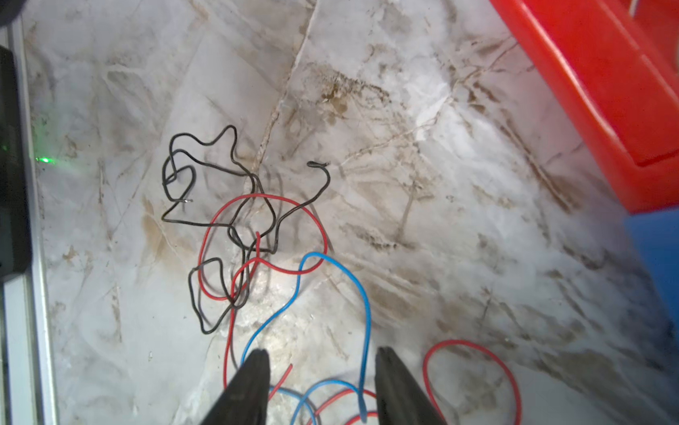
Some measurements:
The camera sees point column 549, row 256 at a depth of 139 mm.
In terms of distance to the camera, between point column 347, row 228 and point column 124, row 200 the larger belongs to point column 124, row 200.
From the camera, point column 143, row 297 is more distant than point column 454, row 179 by 23 mm.
